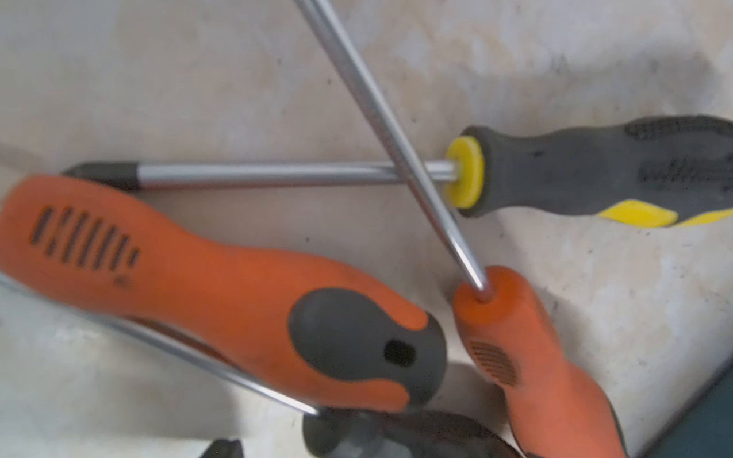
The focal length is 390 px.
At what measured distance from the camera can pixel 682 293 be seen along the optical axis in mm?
149

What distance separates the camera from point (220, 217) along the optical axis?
3.00 inches

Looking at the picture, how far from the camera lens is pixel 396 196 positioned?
8.9 cm

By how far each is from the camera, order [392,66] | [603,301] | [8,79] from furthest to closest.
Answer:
[603,301]
[392,66]
[8,79]

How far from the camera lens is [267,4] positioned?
0.214ft

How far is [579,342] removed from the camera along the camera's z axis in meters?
0.14

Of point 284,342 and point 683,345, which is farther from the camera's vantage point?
point 683,345

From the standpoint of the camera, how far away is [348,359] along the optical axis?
0.237 ft

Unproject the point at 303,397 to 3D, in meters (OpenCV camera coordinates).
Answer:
(-0.012, 0.031, 0.074)

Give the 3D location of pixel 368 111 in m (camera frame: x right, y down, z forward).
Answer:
(0.000, -0.022, 0.078)

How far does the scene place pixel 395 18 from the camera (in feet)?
0.24

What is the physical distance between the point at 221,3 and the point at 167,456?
9.7 centimetres

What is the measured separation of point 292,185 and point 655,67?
9.6cm

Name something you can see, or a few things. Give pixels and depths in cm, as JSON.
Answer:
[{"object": "large orange-handled screwdriver", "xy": [208, 296], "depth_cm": 6.2}, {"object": "smaller orange-handled screwdriver", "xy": [549, 385], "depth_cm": 10.0}, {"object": "black-and-yellow screwdriver", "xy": [616, 170], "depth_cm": 8.4}]

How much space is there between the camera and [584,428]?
0.11 meters

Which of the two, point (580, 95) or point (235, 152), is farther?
point (580, 95)

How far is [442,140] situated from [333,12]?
0.04m

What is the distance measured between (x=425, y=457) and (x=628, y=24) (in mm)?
110
